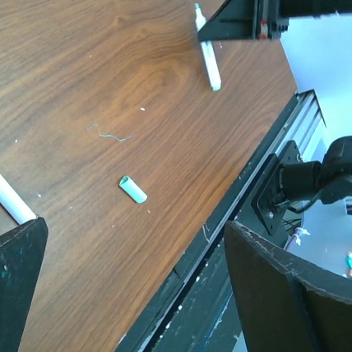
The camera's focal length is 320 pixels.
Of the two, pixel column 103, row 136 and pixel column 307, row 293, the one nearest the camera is pixel column 307, row 293.
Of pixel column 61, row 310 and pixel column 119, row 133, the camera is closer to pixel column 61, row 310.
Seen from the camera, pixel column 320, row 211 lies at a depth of 0.68 m.
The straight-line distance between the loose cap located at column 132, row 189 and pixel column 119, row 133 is 0.06 m.
